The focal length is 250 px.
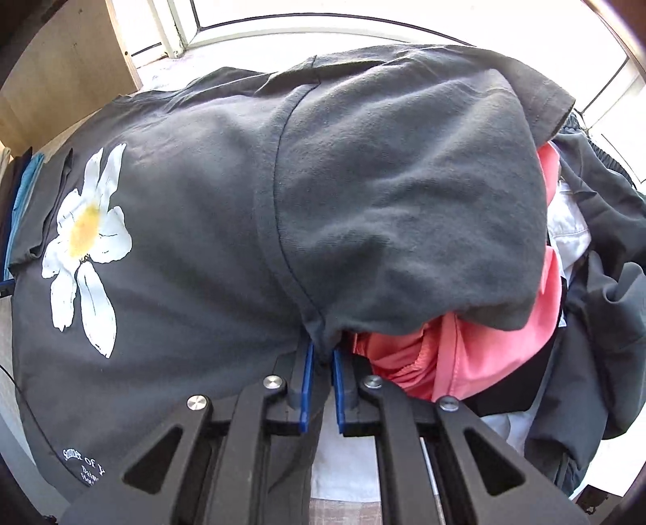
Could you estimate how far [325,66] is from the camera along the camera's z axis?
0.122m

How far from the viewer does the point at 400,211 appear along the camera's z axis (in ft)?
0.267

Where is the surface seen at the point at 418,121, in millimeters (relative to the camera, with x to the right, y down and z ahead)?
(39, -60, 83)

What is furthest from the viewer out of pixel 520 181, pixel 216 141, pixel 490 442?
pixel 216 141

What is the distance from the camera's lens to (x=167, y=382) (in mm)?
118

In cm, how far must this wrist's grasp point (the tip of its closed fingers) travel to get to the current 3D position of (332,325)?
3.8

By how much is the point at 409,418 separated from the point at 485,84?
150mm

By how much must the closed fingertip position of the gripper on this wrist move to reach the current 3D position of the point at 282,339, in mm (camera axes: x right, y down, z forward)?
(-22, -2, -11)

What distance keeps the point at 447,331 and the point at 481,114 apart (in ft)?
0.306

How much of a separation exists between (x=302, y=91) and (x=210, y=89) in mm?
127

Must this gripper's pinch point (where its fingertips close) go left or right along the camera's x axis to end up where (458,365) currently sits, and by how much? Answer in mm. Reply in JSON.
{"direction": "right", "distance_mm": 56}

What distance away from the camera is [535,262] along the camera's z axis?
0.064m

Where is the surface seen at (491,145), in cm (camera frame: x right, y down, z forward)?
(6.3, -4.6, 6.9)

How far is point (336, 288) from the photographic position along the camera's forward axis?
93 millimetres

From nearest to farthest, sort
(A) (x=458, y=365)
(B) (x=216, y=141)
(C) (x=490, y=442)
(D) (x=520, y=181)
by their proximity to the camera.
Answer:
(C) (x=490, y=442) < (D) (x=520, y=181) < (A) (x=458, y=365) < (B) (x=216, y=141)

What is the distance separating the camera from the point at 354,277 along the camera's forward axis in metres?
0.088

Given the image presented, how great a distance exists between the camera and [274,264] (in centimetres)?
9.7

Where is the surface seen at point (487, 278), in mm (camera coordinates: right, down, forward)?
(54, 3, 69)

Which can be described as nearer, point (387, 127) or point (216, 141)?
point (387, 127)

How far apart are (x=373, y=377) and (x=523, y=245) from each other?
70 mm

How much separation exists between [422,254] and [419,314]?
20 millimetres

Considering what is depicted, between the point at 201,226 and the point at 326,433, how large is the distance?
14.4 cm

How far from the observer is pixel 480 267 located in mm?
69

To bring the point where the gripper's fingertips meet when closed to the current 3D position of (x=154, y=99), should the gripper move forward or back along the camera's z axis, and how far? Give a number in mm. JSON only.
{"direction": "forward", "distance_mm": 56}

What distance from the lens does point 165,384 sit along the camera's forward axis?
118 millimetres

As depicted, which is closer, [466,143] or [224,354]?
[466,143]

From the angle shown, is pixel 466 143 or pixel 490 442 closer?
pixel 490 442
